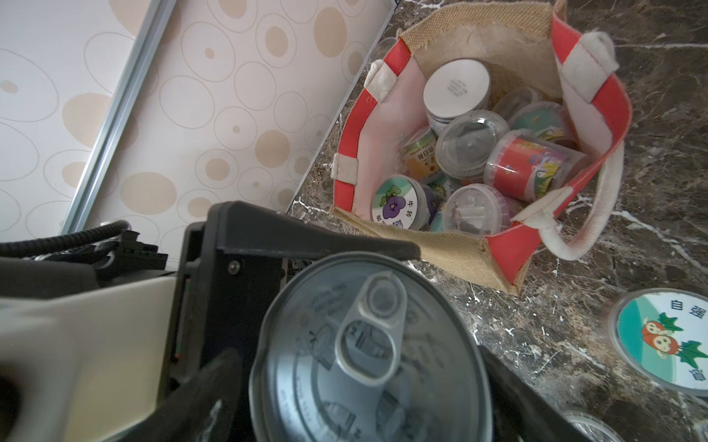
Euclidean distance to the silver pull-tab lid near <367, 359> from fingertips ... 2.2 cm
